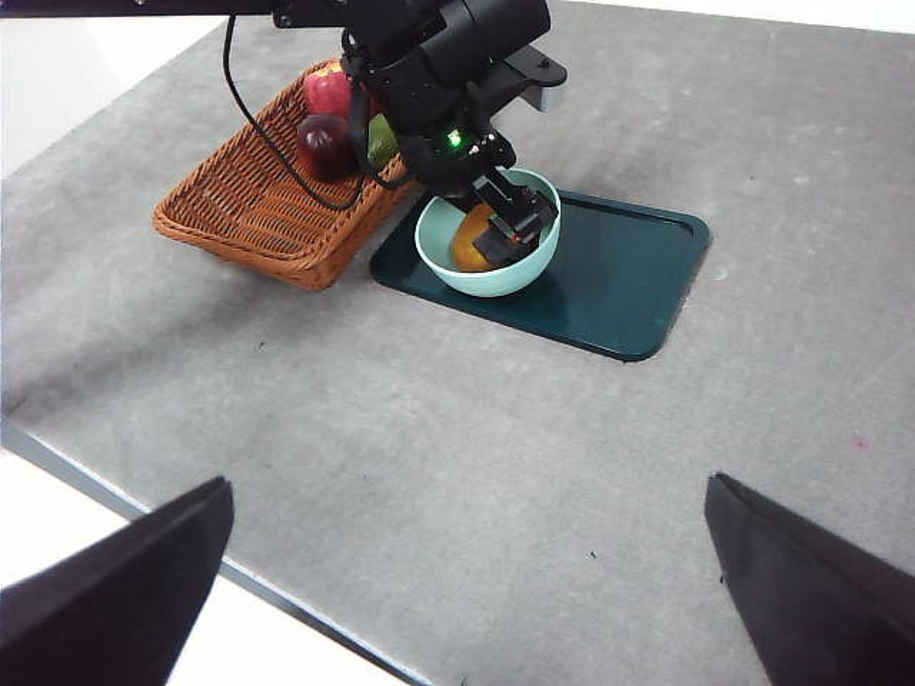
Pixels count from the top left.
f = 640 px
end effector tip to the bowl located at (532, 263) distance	380mm.
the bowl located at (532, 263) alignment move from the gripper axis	48mm to the right, then 50mm down.
